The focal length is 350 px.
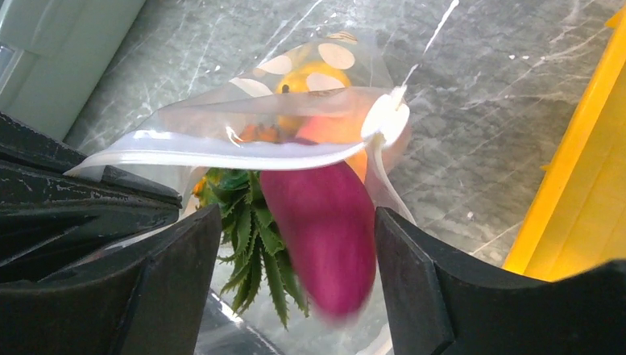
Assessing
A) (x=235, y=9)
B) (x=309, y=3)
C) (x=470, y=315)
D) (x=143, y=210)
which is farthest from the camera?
(x=235, y=9)

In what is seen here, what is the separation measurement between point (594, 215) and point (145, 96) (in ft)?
1.573

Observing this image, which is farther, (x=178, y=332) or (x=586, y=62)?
(x=586, y=62)

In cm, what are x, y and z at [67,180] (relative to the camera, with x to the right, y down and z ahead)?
(-8.1, 0.1, 11.3)

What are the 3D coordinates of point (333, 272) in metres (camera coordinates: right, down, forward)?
(0.008, 0.037, 0.136)

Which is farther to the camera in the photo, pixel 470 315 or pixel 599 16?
pixel 599 16

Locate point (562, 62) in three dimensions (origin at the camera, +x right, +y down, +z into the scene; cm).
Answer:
(21.3, -9.8, 29.3)

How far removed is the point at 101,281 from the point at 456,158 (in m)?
0.306

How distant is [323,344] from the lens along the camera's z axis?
13.91 inches

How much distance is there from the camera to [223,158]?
116 millimetres

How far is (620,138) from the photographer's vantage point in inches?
10.94

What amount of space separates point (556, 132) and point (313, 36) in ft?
0.797

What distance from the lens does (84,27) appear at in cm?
37.8

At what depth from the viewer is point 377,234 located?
14.2 cm

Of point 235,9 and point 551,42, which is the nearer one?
point 551,42

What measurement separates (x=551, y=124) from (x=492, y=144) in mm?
48

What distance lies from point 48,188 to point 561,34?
0.371 metres

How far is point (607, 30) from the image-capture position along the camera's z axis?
284 millimetres

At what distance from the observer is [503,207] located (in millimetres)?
306

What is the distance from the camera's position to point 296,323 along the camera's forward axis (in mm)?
362

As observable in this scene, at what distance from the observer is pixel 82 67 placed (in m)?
0.408

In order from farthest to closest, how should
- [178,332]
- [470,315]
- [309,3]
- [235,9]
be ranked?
[235,9] → [309,3] → [178,332] → [470,315]

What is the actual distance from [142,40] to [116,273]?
0.442 metres
